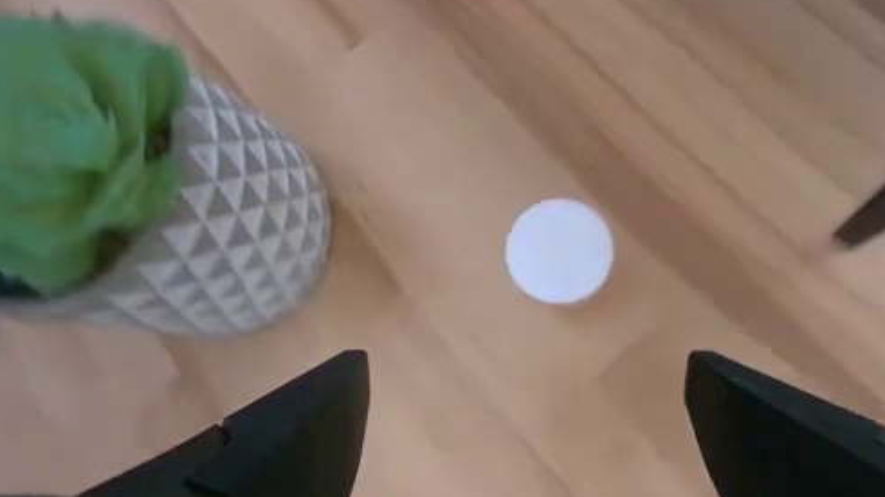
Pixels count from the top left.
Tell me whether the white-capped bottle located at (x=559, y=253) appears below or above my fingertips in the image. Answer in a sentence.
In the image, the white-capped bottle located at (x=559, y=253) is above the fingertips.
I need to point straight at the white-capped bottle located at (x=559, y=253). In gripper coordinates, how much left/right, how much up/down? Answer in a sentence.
The gripper should go 0.9 inches to the right and 0.9 inches down.
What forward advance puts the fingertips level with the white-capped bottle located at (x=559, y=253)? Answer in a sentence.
It's 5.4 inches.
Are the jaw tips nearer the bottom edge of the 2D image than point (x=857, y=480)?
No.
